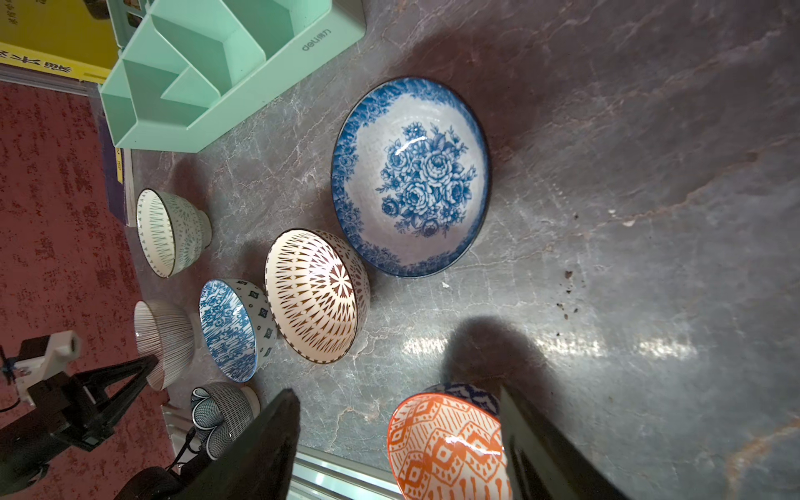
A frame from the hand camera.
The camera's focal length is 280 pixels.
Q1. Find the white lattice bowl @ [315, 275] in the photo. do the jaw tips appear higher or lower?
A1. lower

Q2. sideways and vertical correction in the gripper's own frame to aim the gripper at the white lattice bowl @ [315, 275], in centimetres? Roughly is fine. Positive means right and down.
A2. -8, +7

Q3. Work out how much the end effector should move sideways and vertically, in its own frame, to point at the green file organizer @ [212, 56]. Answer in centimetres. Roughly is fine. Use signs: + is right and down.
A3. -19, -12

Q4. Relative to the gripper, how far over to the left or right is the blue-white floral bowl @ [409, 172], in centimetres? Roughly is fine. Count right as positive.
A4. +1

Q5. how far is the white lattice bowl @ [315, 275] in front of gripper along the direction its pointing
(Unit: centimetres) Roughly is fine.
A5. 18

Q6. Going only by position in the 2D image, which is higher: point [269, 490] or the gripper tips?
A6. the gripper tips

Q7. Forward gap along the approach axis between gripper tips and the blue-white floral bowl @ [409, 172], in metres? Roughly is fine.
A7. 0.17

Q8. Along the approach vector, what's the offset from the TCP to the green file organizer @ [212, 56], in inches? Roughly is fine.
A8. 11

